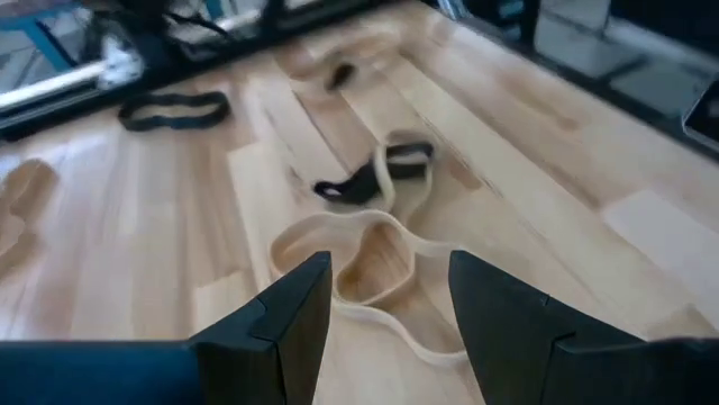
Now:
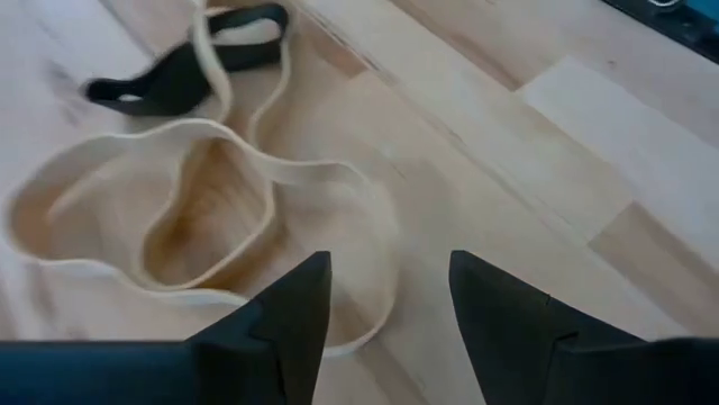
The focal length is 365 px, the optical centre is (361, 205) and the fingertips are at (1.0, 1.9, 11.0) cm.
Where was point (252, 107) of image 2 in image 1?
[405, 204]
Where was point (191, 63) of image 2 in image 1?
[371, 174]
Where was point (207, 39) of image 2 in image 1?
[383, 161]
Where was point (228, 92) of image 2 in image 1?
[391, 193]
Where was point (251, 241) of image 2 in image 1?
[396, 287]
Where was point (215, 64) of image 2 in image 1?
[386, 176]
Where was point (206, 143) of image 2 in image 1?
[375, 224]
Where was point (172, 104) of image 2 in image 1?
[356, 198]
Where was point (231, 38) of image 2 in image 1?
[398, 160]
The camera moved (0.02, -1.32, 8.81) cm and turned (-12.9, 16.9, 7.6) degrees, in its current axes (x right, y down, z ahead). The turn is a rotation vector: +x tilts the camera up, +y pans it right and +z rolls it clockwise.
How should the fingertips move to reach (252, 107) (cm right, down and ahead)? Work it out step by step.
Match in image 1: (405, 204)
Lens distortion: small
With the camera's turn undone = (405, 204) rotated by (12.9, -16.9, -7.6) degrees = (290, 121)
Parallax in x = 290 − 252 = 38 px
Pixels from centre = 290 − 361 = -71 px
Depth = (focal length × move right − pixels from centre × move ahead) / parallax = (365 × 0.02 − (-71) × 8.81) / 38 = (7.3 − (-625.51)) / 38 = 632.81 / 38 = 16.7 cm
Right of the camera = (x − centre x) × depth / focal length = (252 − 361) × 16.7 / 365 = -5.0 cm
Down from the camera = (y − centre y) × depth / focal length = (107 − 205) × 16.7 / 365 = -4.5 cm
Offset = (right, down, depth) − fingertips = (-5.0, -4.5, 16.7) − (1.0, 1.9, 11.0) = (-6.0, -6.4, 5.7) cm
If I closed now, would that point be between the fingertips? no
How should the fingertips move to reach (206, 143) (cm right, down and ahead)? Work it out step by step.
Match in image 1: (375, 224)
Lens distortion: small
With the camera's turn undone = (375, 224) rotated by (12.9, -16.9, -7.6) degrees = (261, 145)
Parallax in x = 261 − 206 = 55 px
Pixels from centre = 261 − 361 = -100 px
Depth = (focal length × move right − pixels from centre × move ahead) / parallax = (365 × 0.02 − (-100) × 8.81) / 55 = (7.3 − (-881)) / 55 = 888.3 / 55 = 16.2 cm
Right of the camera = (x − centre x) × depth / focal length = (206 − 361) × 16.2 / 365 = -6.9 cm
Down from the camera = (y − centre y) × depth / focal length = (143 − 205) × 16.2 / 365 = -2.8 cm
Offset = (right, down, depth) − fingertips = (-6.9, -2.8, 16.2) − (1.0, 1.9, 11.0) = (-7.9, -4.7, 5.2) cm
If I closed now, would that point be between the fingertips? no
